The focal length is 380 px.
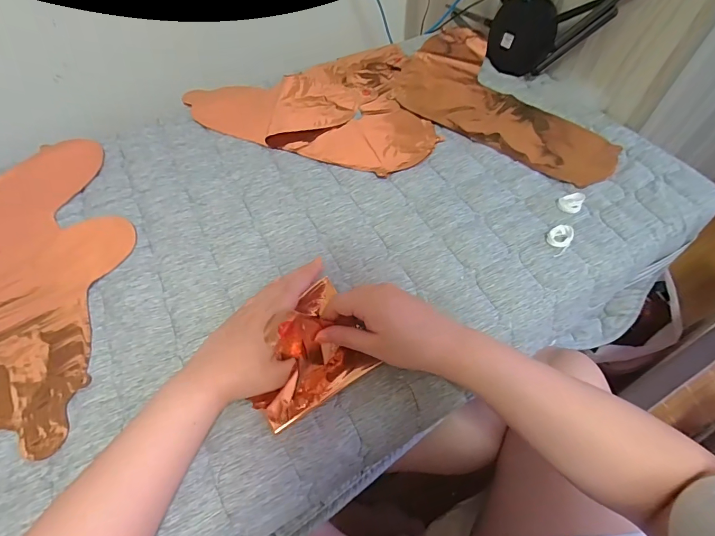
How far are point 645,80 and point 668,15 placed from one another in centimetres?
7.7

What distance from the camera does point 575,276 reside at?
1.437 ft

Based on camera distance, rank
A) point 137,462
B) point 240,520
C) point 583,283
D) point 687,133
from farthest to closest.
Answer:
point 687,133
point 583,283
point 240,520
point 137,462

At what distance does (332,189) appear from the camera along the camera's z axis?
523 millimetres

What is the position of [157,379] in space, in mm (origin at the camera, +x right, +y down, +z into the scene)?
(-206, 115, 389)

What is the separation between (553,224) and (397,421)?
306 mm

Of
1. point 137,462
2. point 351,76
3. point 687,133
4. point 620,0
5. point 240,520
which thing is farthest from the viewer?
point 687,133

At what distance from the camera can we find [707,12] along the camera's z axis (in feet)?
1.447

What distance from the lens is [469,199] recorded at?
0.499 metres

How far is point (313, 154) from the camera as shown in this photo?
557mm

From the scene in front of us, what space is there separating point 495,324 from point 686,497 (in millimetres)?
196

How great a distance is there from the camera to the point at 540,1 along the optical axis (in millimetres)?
583

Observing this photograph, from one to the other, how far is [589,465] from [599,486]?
2.0cm

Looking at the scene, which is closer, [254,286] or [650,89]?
[254,286]

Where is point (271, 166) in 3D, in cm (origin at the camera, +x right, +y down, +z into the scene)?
(-12.5, -14.8, 55.0)

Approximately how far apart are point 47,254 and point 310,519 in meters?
0.469

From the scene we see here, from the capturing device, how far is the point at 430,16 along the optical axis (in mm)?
781

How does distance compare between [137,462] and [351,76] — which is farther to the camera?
[351,76]

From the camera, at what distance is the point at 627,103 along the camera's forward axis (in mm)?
554

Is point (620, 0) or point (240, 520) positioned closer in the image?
point (240, 520)

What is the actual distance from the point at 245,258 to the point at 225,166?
0.567 ft

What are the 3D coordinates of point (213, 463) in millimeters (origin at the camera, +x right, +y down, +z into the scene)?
(-132, 179, 345)

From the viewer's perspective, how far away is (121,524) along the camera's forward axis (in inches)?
10.70
